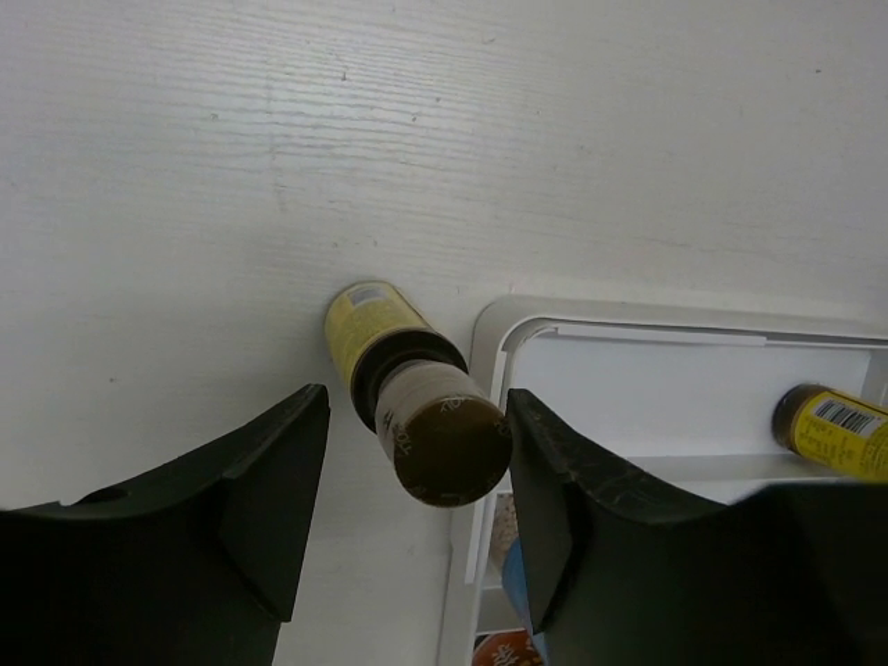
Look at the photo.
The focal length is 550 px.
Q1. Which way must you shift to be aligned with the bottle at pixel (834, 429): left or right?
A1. right

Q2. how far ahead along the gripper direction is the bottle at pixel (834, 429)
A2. ~6.8 cm

